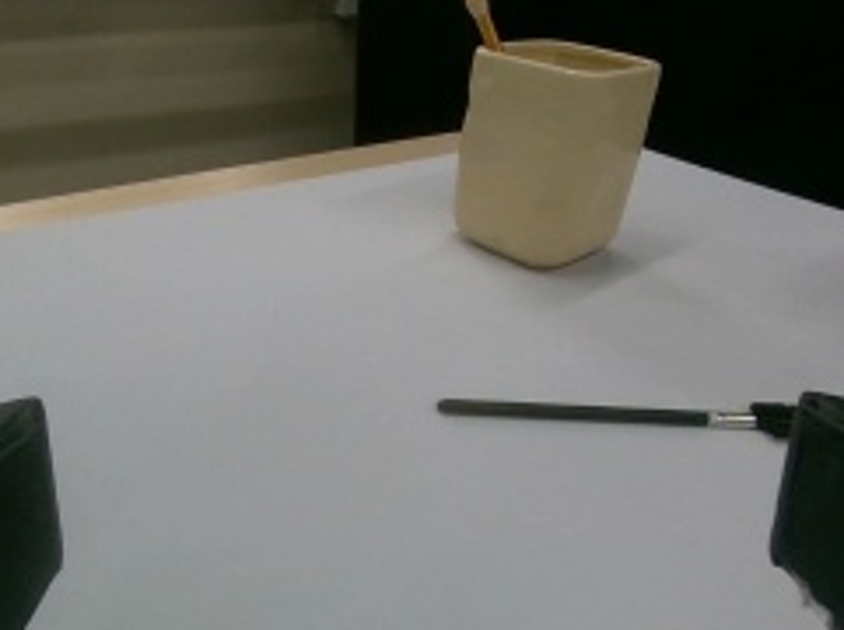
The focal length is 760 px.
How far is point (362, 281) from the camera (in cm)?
41.1
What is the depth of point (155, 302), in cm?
37.5
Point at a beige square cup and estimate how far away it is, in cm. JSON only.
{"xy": [558, 92], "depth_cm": 38.2}
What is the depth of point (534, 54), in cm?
44.8
